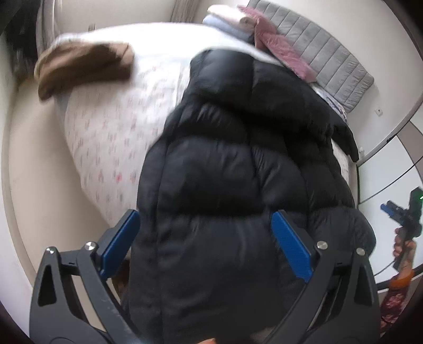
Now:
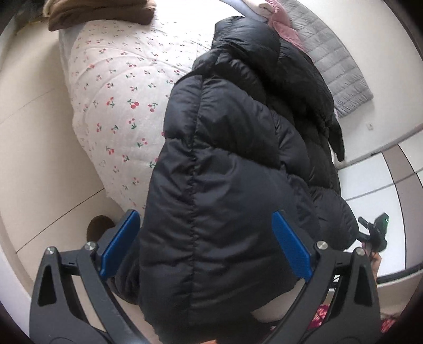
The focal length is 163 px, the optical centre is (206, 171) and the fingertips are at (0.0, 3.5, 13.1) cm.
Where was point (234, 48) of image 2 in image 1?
[201, 95]
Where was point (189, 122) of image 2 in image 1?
[153, 198]
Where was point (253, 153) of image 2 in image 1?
[225, 208]
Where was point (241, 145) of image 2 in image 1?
[207, 205]
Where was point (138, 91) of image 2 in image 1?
[120, 164]
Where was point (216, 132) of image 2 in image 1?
[176, 202]
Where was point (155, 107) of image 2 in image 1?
[135, 178]
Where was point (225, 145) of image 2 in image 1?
[189, 209]
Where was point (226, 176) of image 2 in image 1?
[181, 246]
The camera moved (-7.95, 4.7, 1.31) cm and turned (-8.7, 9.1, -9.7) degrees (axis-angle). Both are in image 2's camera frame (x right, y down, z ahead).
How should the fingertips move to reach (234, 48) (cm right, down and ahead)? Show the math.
Match in image 1: (201, 95)
Lens distortion: too large to triangulate
Depth ≈ 19.8 cm
Right of the camera ≈ 4.5 cm
Down from the camera ≈ -19.1 cm
Offset = (right, down, depth) - fingertips = (4.5, -19.1, 19.8) - (0.0, 3.5, 13.1) = (4.5, -22.6, 6.7) cm
Would closing now pinch that exact spot? no
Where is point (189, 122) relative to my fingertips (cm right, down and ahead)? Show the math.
Match in image 1: (153, 198)
Lens distortion: small
Without the rotation = (153, 198) rotated by (8.7, -9.1, 9.7) degrees = (121, 162)
Disparity in x = 121 - 189 = -68 px
Pixels from centre = 121 - 206 = -85 px
Depth = (focal length * move right - pixels from centre * move ahead) / disparity = (163 * (-7.95) - (-85) * 1.31) / (-68) = (-1295.85 - (-111.35)) / (-68) = -1184.5 / (-68) = 17.4 cm
Right of the camera = (x - centre x) * depth / focal length = (189 - 206) * 17.4 / 163 = -1.8 cm
Down from the camera = (y - centre y) * depth / focal length = (122 - 171) * 17.4 / 163 = -5.2 cm
Offset = (right, down, depth) - fingertips = (-1.8, -5.2, 17.4) - (0.0, 3.5, 13.1) = (-1.8, -8.7, 4.3) cm
Would closing now pinch that exact spot? no
